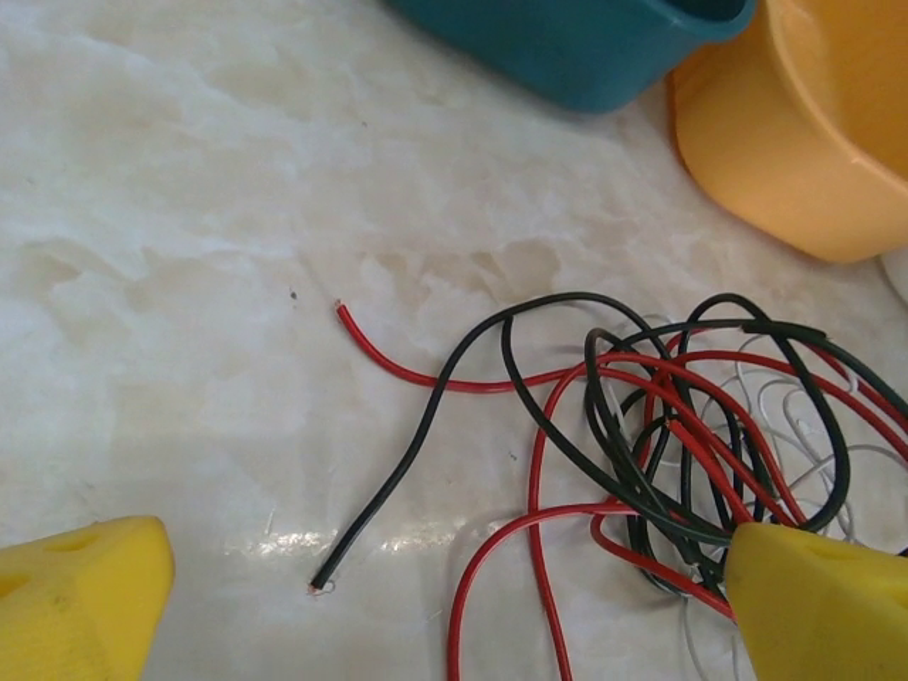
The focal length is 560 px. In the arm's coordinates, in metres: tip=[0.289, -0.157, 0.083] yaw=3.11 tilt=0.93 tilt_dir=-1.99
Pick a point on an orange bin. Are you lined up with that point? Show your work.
Orange bin: at (792, 109)
Going straight down, the gripper lands at: (332, 554)
Error right in the image ≈ 0.151 m
Error up in the image ≈ 0.166 m
Image right, in the arm's axes = (cos(yaw), sin(yaw)) = (cos(3.11), sin(3.11)) = (-1.000, 0.032)
Image up, in the arm's axes = (-sin(yaw), cos(yaw)) = (-0.032, -1.000)
Move = error right · image right + error up · image up = 0.151 · (-1.000, 0.032) + 0.166 · (-0.032, -1.000) = (-0.156, -0.161) m
Target = tip + move = (0.289, -0.157) + (-0.156, -0.161) = (0.133, -0.318) m
Length of the move = √((-0.156)² + (-0.161)²) = 0.224 m
Lined up (within 0.02 m)? 0.224 ≥ 0.02, so no
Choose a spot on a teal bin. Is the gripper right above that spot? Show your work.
Teal bin: at (588, 56)
Going straight down, the gripper lands at: (332, 554)
Error right in the image ≈ 0.071 m
Error up in the image ≈ 0.178 m
Image right, in the arm's axes = (cos(yaw), sin(yaw)) = (cos(3.11), sin(3.11)) = (-1.000, 0.032)
Image up, in the arm's axes = (-sin(yaw), cos(yaw)) = (-0.032, -1.000)
Move = error right · image right + error up · image up = 0.071 · (-1.000, 0.032) + 0.178 · (-0.032, -1.000) = (-0.077, -0.176) m
Target = tip + move = (0.289, -0.157) + (-0.077, -0.176) = (0.212, -0.333) m
Length of the move = √((-0.077)² + (-0.176)²) = 0.192 m
Lined up (within 0.02 m)? 0.192 ≥ 0.02, so no
